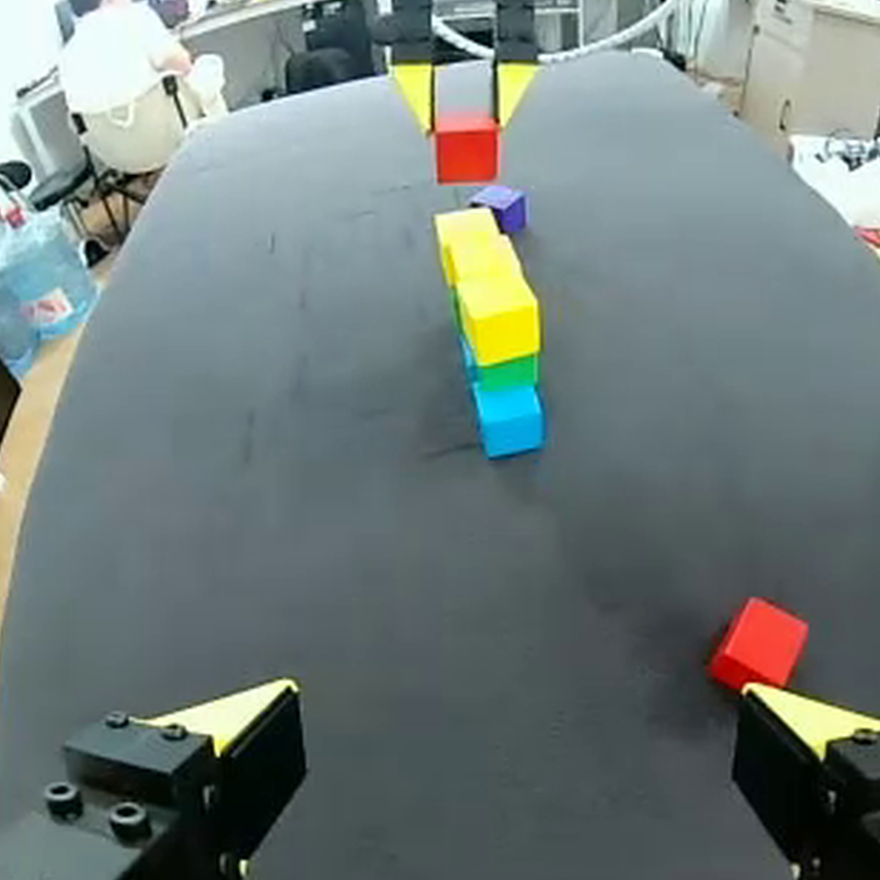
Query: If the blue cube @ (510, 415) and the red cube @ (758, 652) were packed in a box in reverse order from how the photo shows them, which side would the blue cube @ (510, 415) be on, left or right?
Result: Right.
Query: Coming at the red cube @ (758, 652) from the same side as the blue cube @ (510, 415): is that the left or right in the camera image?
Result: Left.
